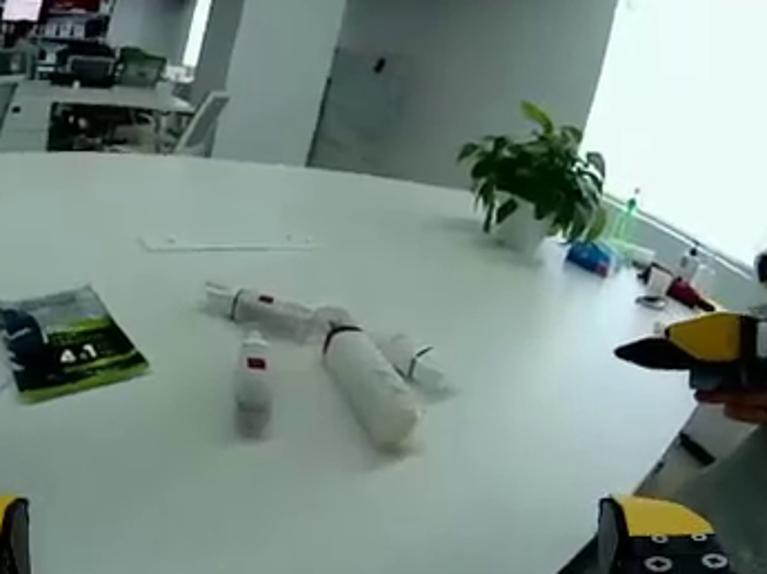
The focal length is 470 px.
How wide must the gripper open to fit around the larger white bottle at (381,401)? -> 2 inches wide.
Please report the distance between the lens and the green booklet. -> The camera is 15 inches from the green booklet.
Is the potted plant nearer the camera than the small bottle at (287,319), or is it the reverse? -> The small bottle.
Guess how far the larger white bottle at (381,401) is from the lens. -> Looks like 15 inches.
